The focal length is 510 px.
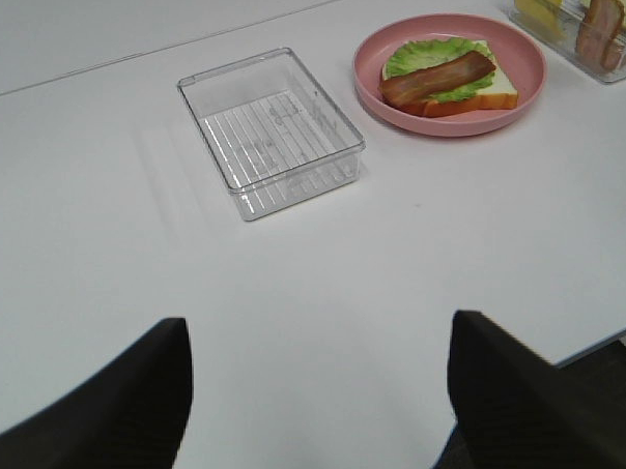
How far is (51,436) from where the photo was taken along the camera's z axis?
0.239ft

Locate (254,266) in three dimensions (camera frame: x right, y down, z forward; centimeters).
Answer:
(-5.1, 2.8, 44.5)

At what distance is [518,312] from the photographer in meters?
0.400

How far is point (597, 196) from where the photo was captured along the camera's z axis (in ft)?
1.536

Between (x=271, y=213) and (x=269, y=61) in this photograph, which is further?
(x=269, y=61)

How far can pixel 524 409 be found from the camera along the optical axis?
8.5cm

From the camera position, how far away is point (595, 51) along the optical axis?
560mm

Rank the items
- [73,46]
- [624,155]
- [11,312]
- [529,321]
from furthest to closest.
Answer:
[73,46], [624,155], [11,312], [529,321]

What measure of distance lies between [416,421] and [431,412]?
13 millimetres

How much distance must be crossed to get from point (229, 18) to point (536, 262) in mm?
536

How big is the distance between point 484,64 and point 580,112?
0.373 feet

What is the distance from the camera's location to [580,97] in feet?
1.829

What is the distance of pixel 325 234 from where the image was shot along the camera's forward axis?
0.462 m

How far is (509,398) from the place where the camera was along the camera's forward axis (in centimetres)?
9.0

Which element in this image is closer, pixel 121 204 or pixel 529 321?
pixel 529 321

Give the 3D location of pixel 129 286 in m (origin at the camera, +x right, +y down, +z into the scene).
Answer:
(-0.157, 0.044, 0.442)

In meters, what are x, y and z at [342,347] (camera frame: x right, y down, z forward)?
(0.022, 0.085, 0.391)

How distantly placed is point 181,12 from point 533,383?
772 millimetres

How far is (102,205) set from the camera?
0.505 metres

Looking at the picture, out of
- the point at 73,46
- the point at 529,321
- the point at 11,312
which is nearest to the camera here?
the point at 529,321

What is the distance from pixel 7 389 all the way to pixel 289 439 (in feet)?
0.709

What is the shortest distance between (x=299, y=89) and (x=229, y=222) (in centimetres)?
19.4

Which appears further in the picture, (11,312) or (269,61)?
(269,61)
